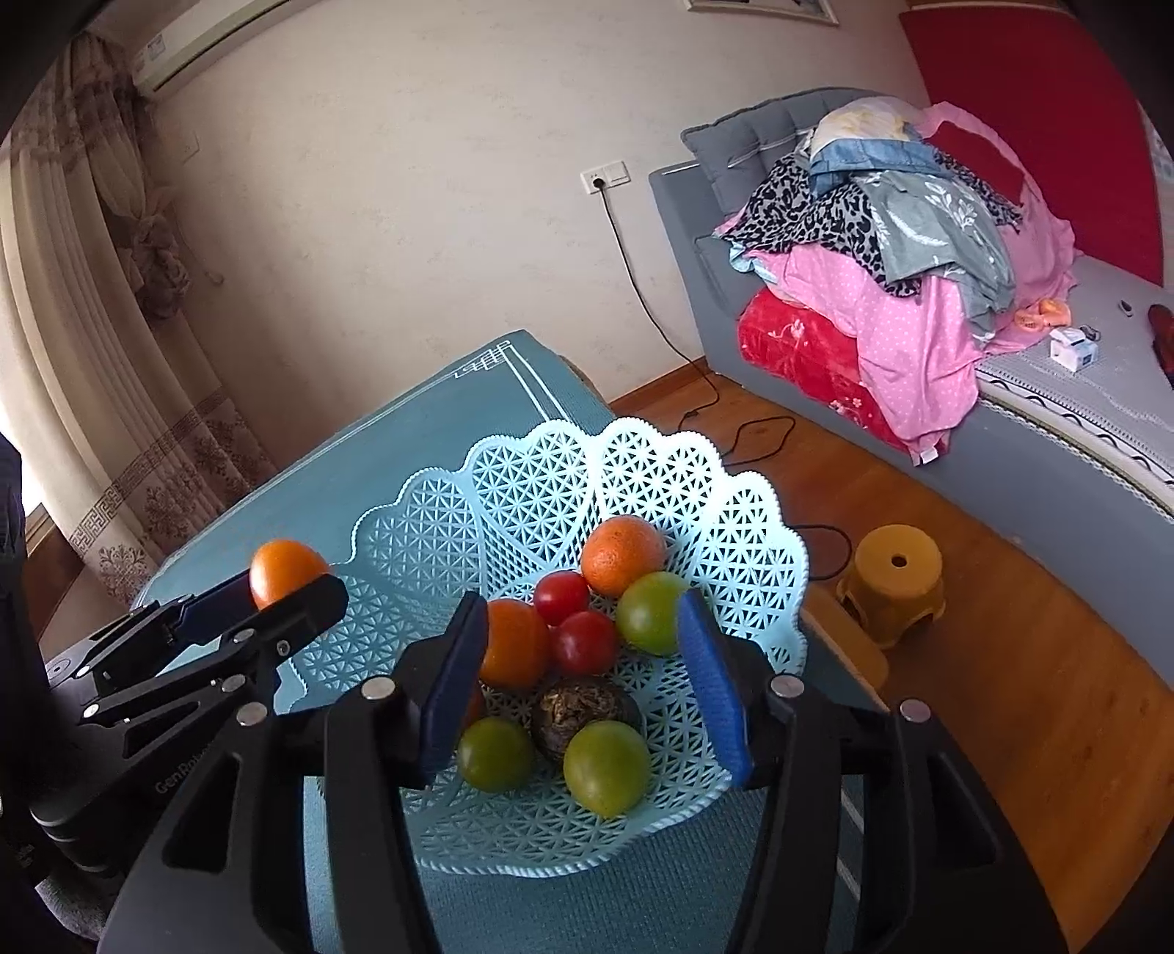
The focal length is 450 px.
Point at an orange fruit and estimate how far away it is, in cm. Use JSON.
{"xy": [625, 548], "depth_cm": 18.9}
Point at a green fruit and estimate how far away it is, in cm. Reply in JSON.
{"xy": [646, 610], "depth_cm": 16.7}
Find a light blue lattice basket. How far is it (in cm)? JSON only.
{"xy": [503, 521], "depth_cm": 24.9}
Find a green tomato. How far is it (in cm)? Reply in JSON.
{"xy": [605, 763], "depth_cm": 11.0}
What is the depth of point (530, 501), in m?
0.249
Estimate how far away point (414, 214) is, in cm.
121.8
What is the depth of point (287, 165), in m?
0.960
